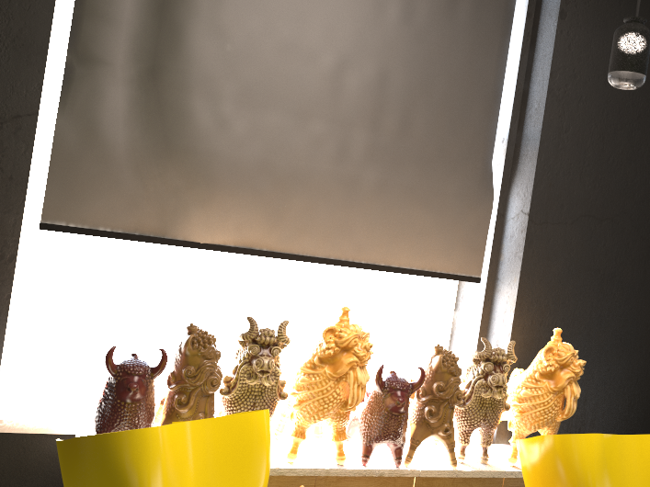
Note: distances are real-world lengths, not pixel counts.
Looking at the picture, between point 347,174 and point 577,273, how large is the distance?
4.39ft

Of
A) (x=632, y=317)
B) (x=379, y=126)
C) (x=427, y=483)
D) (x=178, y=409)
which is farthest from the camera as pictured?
(x=632, y=317)

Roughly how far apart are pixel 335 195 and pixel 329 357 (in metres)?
0.95

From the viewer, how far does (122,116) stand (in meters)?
3.52

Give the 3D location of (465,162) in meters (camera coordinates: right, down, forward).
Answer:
(0.73, -0.42, 4.15)

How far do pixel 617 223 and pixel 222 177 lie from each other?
6.93 feet

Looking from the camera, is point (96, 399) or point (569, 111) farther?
point (569, 111)

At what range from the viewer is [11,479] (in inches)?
138

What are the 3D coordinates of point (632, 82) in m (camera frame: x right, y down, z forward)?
(11.82, -6.19, 30.56)

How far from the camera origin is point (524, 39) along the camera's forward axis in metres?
4.21

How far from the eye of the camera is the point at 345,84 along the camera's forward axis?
153 inches

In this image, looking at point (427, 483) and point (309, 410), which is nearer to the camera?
point (309, 410)

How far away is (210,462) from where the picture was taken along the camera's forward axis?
249 cm

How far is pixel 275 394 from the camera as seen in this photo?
3.24 metres

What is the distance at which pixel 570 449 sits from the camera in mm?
2954

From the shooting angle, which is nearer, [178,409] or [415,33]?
[178,409]

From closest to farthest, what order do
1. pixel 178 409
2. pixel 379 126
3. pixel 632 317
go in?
pixel 178 409, pixel 379 126, pixel 632 317

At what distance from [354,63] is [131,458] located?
229 cm

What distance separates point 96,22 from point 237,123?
2.40 ft

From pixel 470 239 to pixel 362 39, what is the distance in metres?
1.16

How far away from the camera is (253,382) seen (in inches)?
124

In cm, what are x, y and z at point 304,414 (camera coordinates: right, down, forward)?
(-8, 68, 328)

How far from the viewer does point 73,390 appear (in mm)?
3830
